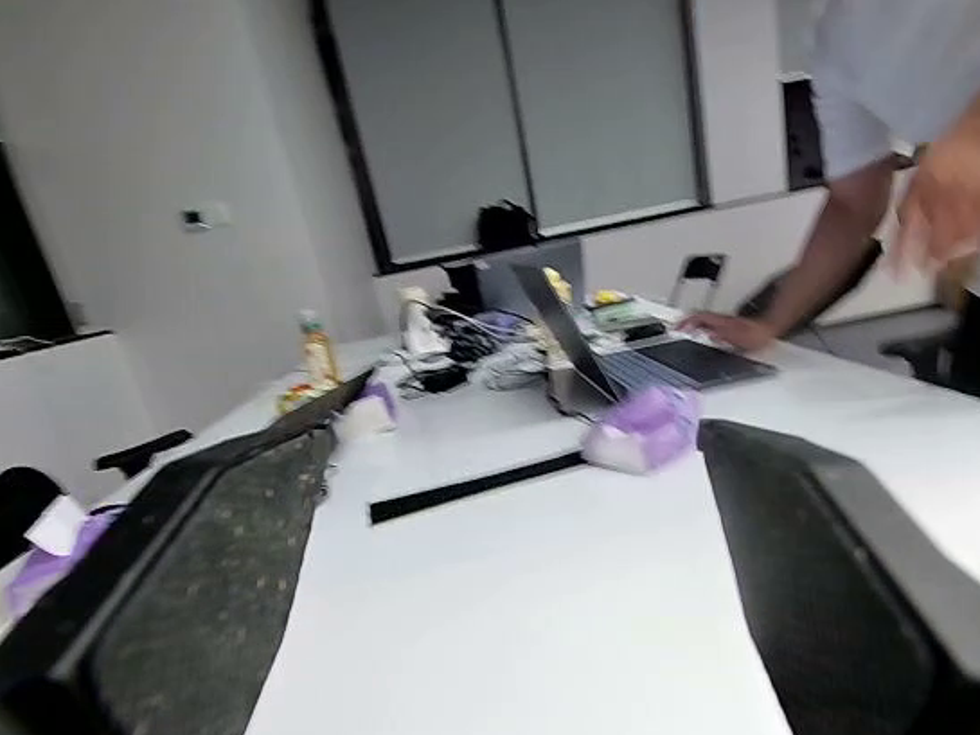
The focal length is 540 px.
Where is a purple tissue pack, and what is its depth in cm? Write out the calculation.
Pixel: (646, 433)
Opposite edges: (589, 460), (700, 405)
Apparent span = sqrt((700 - 589)^2 + (460 - 405)^2) = 124 px
Actual span: about 14.3 cm
Depth = focal length * actual span / apparent span = 540 * 14.3 / 124 = 62.3 cm
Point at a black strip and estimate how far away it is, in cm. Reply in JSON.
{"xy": [407, 505], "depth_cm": 61.9}
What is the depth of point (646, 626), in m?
0.366
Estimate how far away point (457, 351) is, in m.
1.290
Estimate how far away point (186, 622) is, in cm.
6.2
